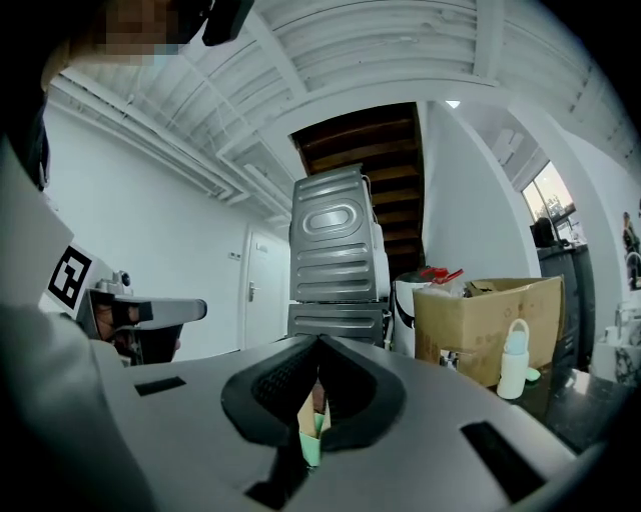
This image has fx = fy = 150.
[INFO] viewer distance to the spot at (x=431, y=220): 163 cm.
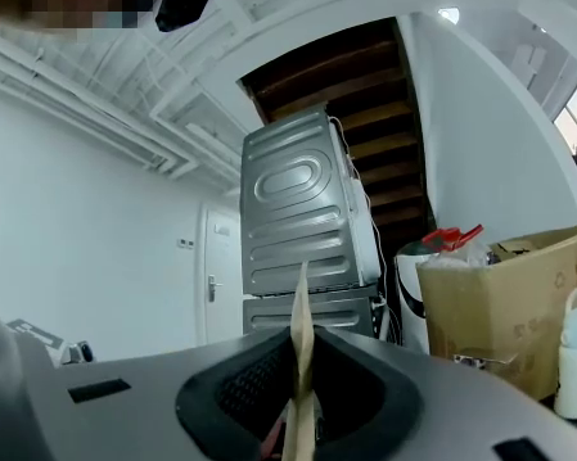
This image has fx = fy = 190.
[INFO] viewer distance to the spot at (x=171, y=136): 163 cm.
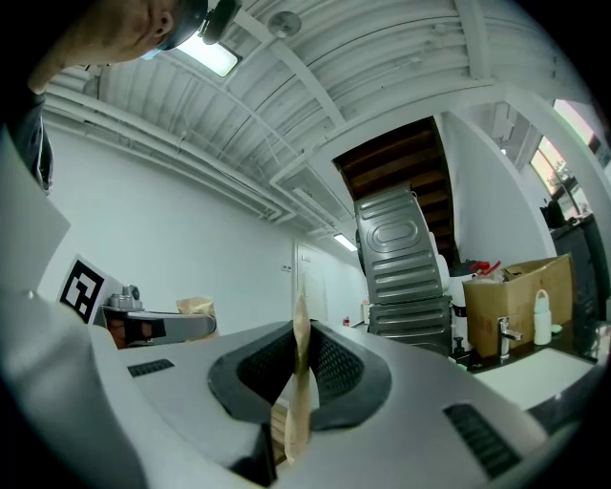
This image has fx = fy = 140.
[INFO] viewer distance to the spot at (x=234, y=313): 153 cm.
